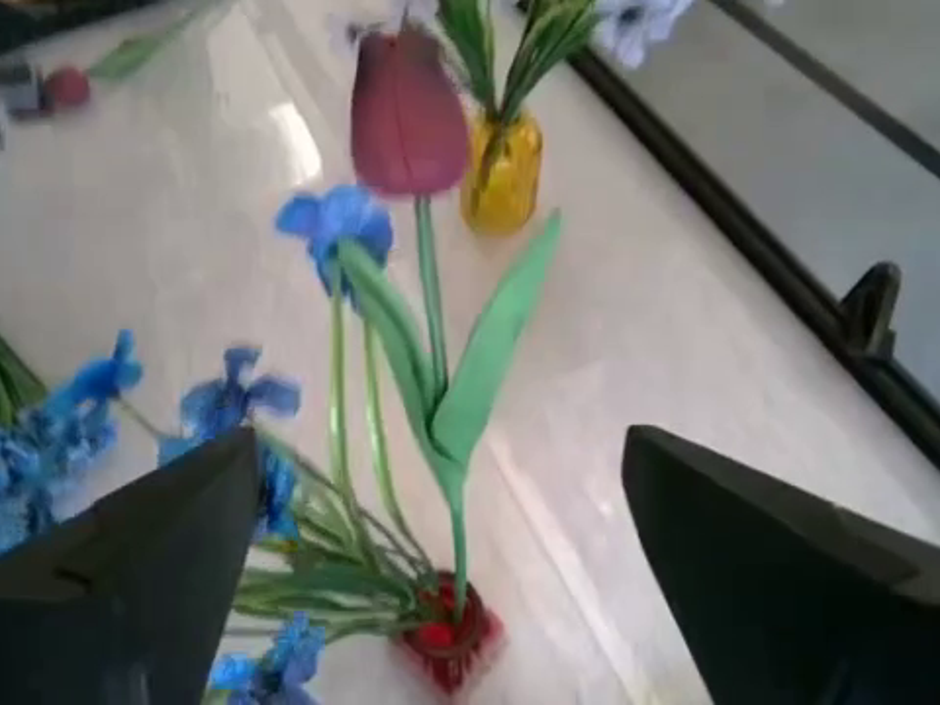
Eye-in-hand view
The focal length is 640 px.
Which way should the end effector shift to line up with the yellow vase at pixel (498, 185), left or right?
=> Right.
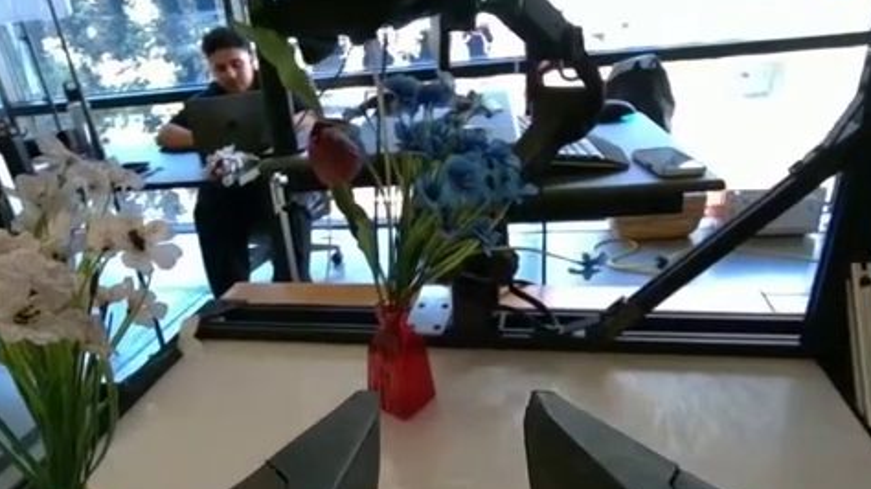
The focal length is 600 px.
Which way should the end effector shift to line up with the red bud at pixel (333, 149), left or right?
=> Left.
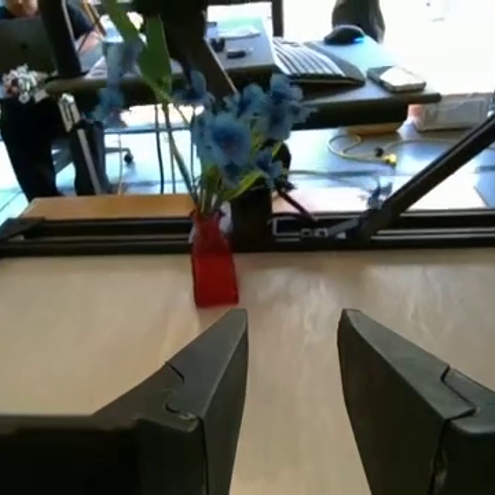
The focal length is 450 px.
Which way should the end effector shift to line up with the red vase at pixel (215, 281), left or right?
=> Left.
